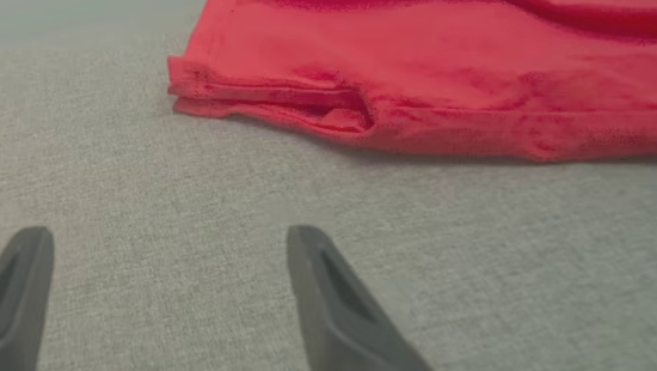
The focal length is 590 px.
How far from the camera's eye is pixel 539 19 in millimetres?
278

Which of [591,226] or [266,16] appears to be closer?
[591,226]

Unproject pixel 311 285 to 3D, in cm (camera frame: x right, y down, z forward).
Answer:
(-0.3, 1.5, 9.2)

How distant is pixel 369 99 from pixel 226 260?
0.252 feet

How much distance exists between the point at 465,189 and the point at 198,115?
0.109m

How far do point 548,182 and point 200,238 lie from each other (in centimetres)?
11.8

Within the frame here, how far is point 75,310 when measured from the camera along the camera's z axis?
170 millimetres

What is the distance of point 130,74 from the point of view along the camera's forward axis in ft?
0.939

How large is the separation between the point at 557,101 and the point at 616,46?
56 millimetres

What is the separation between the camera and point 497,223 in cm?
20.5

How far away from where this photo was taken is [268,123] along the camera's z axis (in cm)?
24.6

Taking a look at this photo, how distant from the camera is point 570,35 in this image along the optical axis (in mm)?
270

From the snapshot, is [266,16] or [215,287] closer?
[215,287]

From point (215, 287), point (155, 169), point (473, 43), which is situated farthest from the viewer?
point (473, 43)

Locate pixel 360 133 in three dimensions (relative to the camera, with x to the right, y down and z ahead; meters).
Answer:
(0.011, -0.018, 0.221)

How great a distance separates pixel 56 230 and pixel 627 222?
7.25 inches

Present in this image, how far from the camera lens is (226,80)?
240 millimetres

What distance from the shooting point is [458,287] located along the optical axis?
186 millimetres

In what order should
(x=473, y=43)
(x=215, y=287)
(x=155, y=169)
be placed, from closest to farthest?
1. (x=215, y=287)
2. (x=155, y=169)
3. (x=473, y=43)

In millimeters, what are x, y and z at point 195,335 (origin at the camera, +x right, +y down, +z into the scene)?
(-37, 43, 167)

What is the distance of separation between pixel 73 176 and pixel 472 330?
0.488 feet

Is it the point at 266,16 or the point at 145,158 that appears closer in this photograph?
the point at 145,158

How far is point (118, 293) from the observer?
17.5 cm
